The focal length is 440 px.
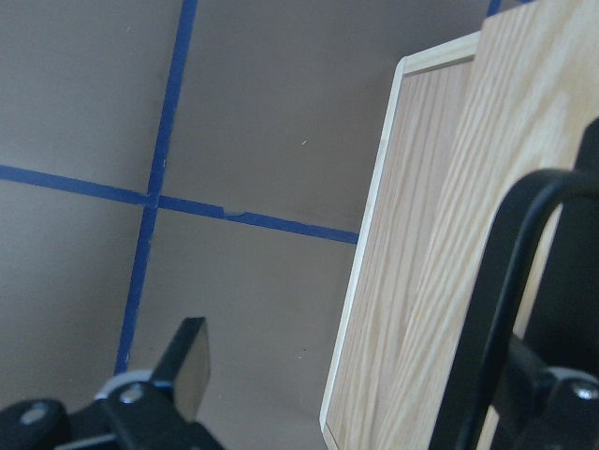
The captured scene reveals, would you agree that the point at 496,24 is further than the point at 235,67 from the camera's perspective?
No

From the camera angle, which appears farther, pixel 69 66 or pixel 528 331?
pixel 69 66

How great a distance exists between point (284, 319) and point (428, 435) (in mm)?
192

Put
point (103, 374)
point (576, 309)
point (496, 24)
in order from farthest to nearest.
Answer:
point (103, 374) > point (496, 24) > point (576, 309)

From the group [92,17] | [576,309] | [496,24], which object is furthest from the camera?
[92,17]

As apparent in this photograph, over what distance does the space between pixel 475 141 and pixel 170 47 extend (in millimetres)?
228

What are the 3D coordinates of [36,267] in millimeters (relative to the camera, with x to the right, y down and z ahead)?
(-200, 32, 322)

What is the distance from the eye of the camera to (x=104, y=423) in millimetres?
93

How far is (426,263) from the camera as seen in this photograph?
22.3 cm

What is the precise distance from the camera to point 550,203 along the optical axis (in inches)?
4.26

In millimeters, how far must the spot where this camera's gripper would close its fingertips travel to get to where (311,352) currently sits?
246

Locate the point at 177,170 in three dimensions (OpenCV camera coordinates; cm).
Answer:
(-9.9, -4.1, 33.3)

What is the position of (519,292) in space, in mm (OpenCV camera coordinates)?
(53, 17, 110)

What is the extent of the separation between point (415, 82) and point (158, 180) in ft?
0.68

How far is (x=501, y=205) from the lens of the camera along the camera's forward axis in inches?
4.62

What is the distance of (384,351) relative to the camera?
12.22 inches

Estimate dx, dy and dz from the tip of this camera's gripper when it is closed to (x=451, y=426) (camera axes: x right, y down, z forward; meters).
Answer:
(0.028, 0.017, -0.039)

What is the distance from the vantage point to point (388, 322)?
30.9 cm

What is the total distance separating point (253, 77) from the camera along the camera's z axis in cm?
33.3

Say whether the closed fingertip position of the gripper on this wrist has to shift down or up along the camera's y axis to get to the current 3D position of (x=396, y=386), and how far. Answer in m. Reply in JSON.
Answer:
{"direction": "down", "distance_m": 0.050}

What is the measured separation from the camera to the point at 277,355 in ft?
1.26

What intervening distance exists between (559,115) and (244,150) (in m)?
0.23

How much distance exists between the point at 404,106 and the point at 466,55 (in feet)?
0.23

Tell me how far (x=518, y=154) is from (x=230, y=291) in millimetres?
254

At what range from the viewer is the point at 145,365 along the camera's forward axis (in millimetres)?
357

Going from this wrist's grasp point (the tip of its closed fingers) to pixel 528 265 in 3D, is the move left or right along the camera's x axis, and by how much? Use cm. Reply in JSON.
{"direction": "right", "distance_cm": 4.3}

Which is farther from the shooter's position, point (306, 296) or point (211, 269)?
point (306, 296)
